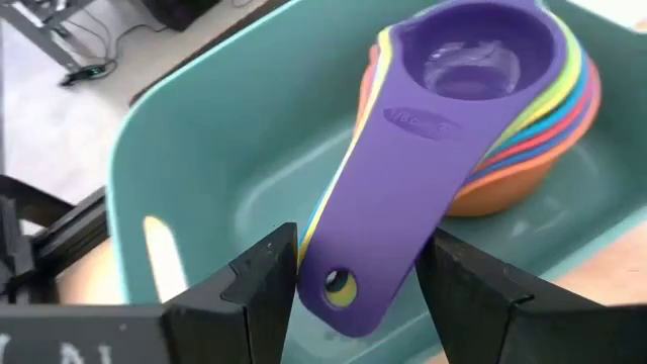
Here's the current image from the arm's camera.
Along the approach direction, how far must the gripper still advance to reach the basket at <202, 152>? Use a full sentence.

Along the tool axis, the basket at <202, 152> sits beyond the tool tip by 8.8cm.

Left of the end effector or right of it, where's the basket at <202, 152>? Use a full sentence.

To reach the basket at <202, 152>, the hand has to go left.

